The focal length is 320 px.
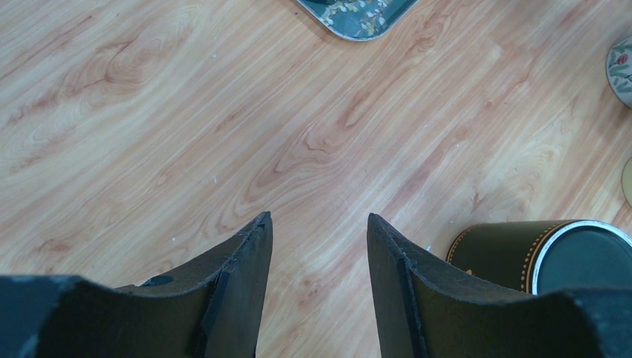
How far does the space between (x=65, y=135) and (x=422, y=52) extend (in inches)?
14.33

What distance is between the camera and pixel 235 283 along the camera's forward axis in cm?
8.2

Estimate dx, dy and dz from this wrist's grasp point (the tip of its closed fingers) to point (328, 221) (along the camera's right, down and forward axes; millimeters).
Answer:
(8, 20, 162)

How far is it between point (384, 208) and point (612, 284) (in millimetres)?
179

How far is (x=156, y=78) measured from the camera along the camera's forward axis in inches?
12.10

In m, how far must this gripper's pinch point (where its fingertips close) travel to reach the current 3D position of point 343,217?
0.17

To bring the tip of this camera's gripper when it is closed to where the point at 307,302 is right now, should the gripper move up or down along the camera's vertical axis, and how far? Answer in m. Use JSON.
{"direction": "down", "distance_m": 0.094}

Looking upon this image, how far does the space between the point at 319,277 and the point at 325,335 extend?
0.05m

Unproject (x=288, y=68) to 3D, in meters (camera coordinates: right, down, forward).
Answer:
(-0.034, -0.115, 0.329)

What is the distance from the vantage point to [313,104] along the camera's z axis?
12.88 inches

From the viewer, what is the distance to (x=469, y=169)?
13.45 inches

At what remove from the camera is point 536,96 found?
369 mm

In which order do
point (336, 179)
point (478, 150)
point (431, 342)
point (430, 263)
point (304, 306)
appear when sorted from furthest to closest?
point (478, 150), point (336, 179), point (304, 306), point (430, 263), point (431, 342)

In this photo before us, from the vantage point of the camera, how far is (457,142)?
34.5cm

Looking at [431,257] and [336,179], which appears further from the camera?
[336,179]

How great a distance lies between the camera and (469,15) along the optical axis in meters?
0.37

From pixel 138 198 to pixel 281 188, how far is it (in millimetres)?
129

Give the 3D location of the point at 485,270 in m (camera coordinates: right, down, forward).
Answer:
(0.134, 0.072, 0.262)

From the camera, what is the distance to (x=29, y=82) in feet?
0.95

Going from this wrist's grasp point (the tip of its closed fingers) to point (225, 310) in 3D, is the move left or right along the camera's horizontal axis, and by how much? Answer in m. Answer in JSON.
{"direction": "left", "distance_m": 0.021}

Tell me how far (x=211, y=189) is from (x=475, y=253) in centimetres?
24.5

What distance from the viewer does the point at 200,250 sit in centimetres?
29.0

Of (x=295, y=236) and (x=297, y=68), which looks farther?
(x=297, y=68)

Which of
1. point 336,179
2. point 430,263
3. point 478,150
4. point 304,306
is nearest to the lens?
point 430,263

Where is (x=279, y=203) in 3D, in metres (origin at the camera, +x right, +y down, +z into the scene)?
(-0.040, 0.020, 0.307)

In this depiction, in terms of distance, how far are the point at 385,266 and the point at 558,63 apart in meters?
0.42
